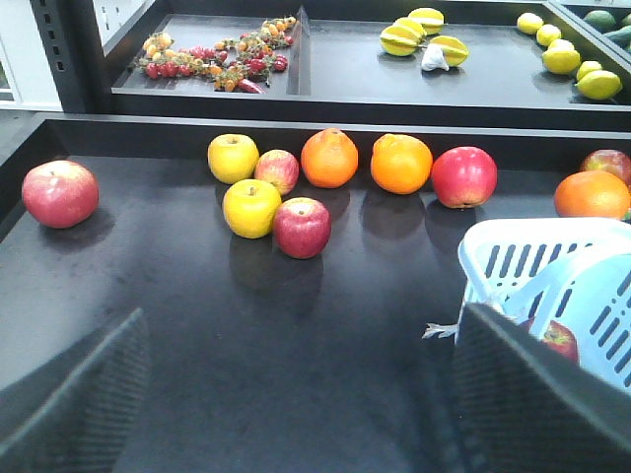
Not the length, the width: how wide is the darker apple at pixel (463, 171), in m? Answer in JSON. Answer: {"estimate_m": 0.091}
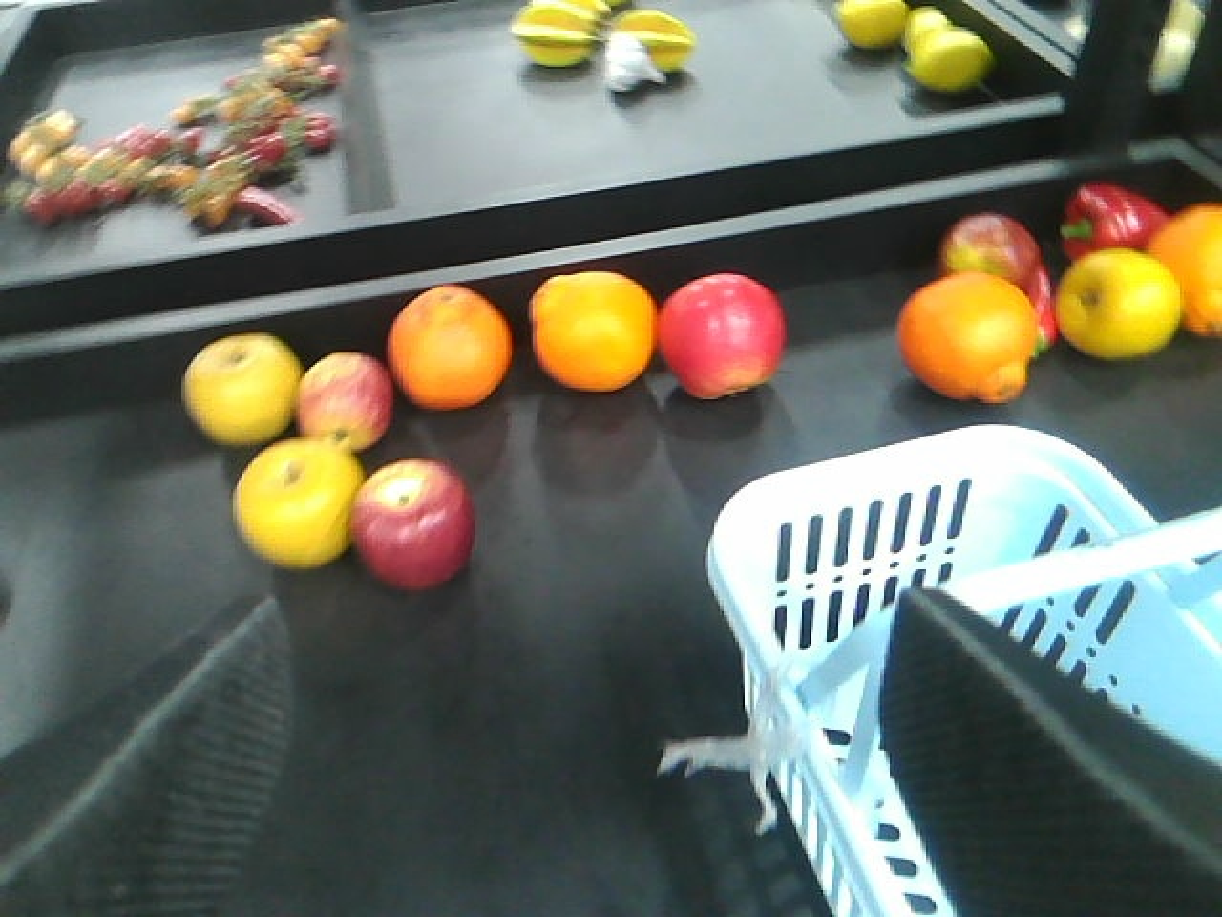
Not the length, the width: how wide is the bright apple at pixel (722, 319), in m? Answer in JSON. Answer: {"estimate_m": 0.091}
